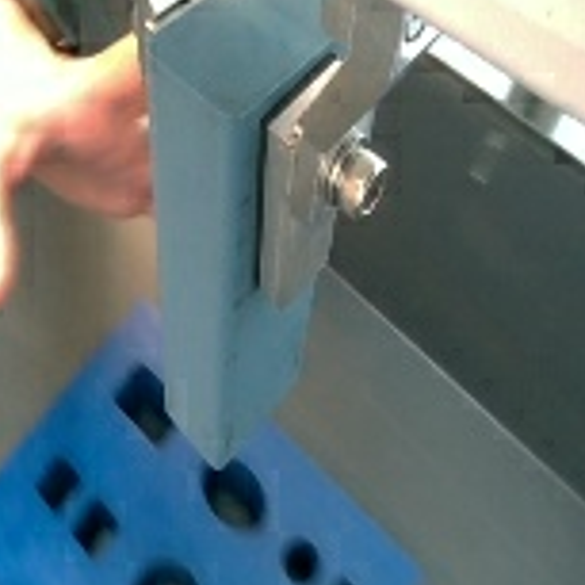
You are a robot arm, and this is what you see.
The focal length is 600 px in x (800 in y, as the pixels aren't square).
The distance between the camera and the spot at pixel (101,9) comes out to 55.0 cm.
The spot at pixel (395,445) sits 44.7 cm from the camera.
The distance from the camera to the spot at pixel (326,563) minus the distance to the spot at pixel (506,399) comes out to -10.5 cm.
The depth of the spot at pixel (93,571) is 32.8 cm.
